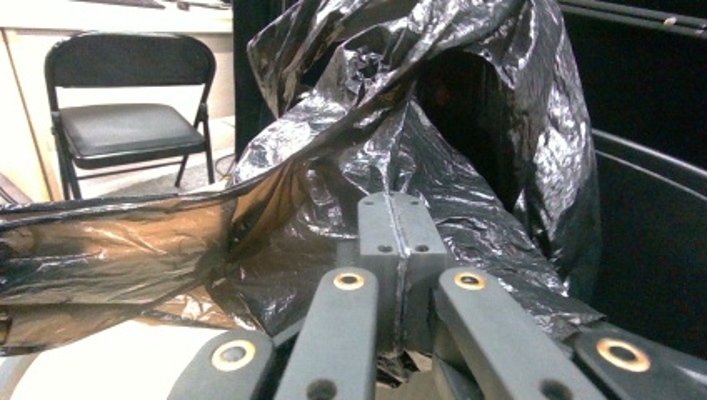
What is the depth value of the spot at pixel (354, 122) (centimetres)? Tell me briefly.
Close to 14.4 centimetres.
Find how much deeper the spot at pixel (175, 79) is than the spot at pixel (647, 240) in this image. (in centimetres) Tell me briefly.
About 90.3 centimetres.
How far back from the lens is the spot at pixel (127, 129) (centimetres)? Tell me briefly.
123.3 centimetres.
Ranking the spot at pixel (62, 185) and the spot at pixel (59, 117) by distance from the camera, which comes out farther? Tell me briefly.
That would be the spot at pixel (62, 185).
